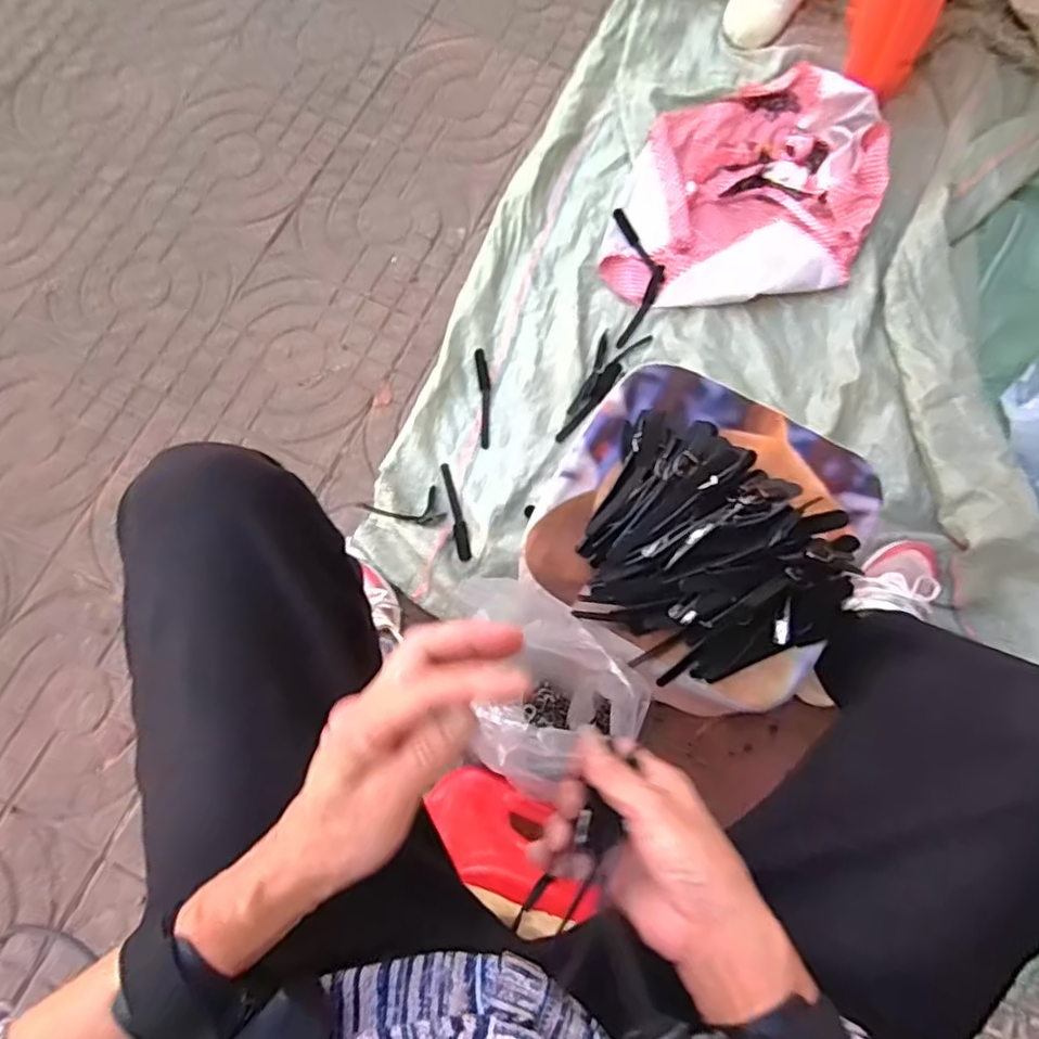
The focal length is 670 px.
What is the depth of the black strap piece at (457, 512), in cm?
85.0
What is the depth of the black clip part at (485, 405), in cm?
88.4
